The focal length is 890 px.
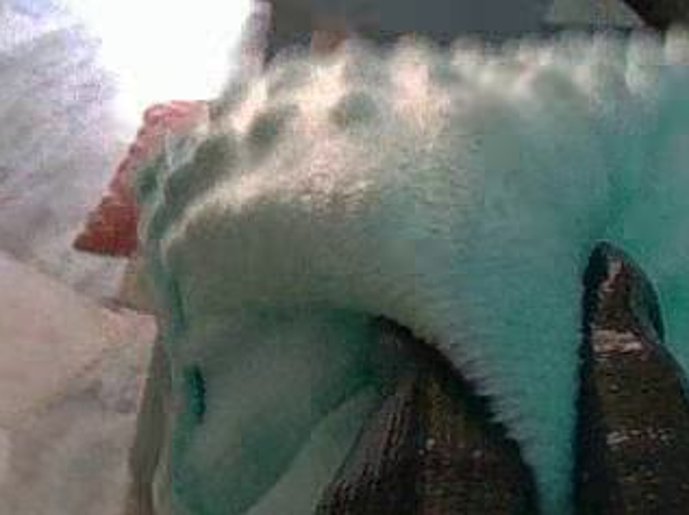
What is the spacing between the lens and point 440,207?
0.08m

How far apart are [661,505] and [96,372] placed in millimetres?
1174

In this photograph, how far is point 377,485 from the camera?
0.07 meters

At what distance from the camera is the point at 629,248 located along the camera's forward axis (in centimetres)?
11.1

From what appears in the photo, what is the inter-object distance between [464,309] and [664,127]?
7.8cm

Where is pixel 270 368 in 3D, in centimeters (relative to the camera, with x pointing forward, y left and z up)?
(10.9, 0.9, -1.3)

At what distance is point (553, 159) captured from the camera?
9.7 cm

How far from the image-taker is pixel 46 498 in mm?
1039

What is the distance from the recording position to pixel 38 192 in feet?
4.69

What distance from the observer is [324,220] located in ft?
0.29

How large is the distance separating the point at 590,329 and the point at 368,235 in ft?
0.07

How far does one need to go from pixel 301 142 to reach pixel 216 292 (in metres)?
0.02

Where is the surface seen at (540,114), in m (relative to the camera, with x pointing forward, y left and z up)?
(0.105, -0.024, 0.017)

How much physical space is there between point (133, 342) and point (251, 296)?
1153 millimetres

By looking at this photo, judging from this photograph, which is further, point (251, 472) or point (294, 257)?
point (251, 472)

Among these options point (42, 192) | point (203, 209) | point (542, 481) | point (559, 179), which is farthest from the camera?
point (42, 192)

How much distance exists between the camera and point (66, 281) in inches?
51.02

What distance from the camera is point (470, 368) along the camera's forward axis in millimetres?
70

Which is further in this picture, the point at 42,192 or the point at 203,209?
the point at 42,192

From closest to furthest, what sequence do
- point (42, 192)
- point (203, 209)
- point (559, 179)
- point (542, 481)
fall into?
point (542, 481)
point (559, 179)
point (203, 209)
point (42, 192)

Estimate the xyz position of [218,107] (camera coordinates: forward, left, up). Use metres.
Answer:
(0.140, 0.019, 0.023)

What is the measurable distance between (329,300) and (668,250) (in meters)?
0.05
